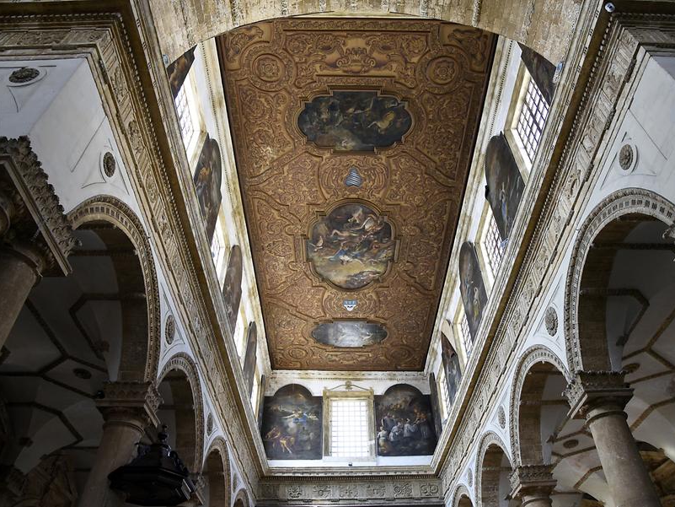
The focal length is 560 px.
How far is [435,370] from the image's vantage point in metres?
19.9

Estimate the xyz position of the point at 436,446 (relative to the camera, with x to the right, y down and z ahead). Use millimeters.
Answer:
(3248, 6302, 18333)

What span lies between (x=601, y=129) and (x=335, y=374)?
15.7 metres

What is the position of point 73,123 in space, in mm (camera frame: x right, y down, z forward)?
(-2848, -1401, 6137)

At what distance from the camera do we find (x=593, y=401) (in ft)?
25.7

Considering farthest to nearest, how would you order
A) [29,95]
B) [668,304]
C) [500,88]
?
[500,88], [668,304], [29,95]

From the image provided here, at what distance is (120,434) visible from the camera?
26.0 ft

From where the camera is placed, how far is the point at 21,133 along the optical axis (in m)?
5.42

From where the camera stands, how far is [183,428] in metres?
11.2

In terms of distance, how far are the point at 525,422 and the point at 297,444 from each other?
34.8 feet

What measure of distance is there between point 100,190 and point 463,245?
35.0ft

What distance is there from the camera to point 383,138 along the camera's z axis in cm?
1384

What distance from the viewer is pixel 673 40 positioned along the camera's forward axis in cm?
654

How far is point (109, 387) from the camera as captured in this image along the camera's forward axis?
817 cm

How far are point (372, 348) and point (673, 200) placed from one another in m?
15.3

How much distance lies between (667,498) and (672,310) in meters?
7.19

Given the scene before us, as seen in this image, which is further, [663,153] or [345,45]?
[345,45]

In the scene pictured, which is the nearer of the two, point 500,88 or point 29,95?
point 29,95

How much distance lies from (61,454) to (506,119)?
503 inches

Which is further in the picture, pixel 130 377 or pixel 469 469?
pixel 469 469

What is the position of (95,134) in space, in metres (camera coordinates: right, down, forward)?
(-2.84, -1.39, 6.66)

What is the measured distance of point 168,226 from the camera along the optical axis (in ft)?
30.9

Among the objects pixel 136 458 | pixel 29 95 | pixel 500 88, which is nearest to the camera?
pixel 29 95
